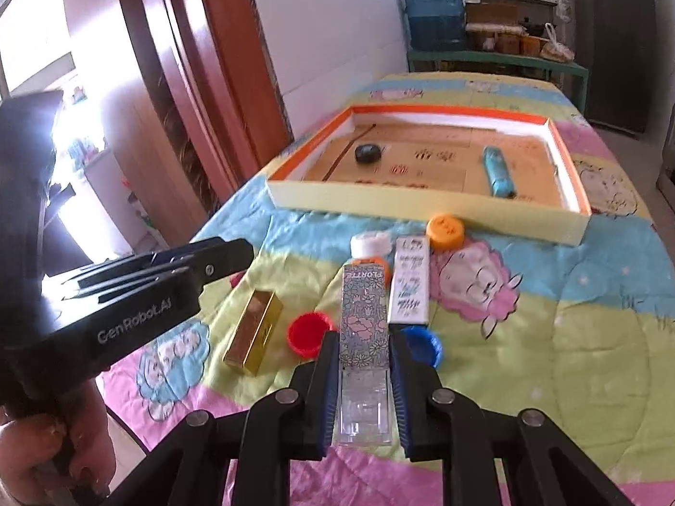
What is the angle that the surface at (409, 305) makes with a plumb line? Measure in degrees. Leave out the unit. 89
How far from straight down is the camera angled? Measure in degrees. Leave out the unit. 48
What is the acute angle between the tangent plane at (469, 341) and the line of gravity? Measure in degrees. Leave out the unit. 90
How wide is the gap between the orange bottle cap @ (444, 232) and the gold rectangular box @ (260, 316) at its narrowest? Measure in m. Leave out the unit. 0.119
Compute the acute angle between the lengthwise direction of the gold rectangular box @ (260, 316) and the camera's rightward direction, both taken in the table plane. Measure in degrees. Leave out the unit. 73
